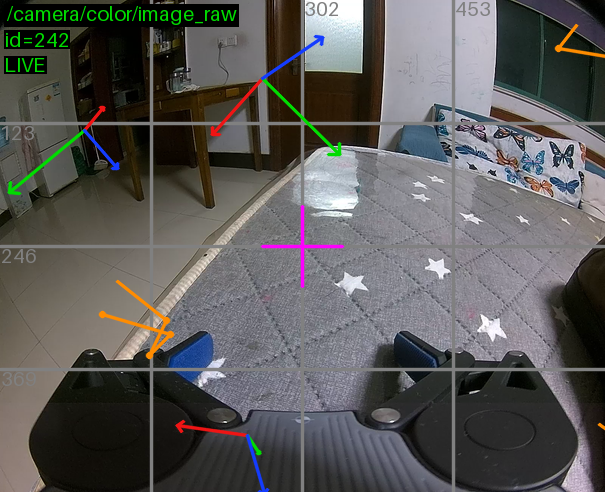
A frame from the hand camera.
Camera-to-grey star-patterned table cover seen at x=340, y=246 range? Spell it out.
twenty-five centimetres
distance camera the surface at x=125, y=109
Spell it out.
one hundred forty-two centimetres
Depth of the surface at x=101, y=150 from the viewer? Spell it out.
two hundred eighty-two centimetres
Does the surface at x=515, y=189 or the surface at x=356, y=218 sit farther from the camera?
the surface at x=515, y=189
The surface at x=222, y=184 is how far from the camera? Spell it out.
two hundred twelve centimetres
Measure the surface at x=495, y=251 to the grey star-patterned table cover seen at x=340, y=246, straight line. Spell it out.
seventeen centimetres
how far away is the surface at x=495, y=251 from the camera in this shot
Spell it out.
twenty-four centimetres
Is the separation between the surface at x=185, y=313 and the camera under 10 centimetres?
no
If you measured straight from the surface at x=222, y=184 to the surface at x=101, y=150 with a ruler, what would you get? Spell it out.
two hundred thirty-seven centimetres
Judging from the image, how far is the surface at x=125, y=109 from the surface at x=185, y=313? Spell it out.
two hundred one centimetres
